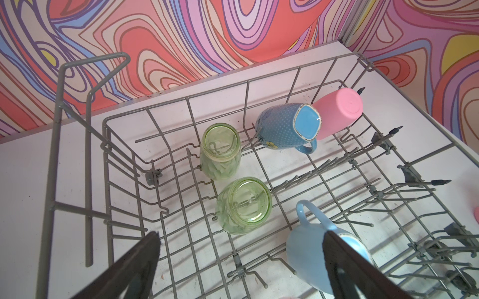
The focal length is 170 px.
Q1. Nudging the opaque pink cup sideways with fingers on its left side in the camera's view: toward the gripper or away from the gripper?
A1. Away from the gripper

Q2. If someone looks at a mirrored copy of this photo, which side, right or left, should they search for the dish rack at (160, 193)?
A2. Right

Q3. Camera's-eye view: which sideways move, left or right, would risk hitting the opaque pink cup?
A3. Right

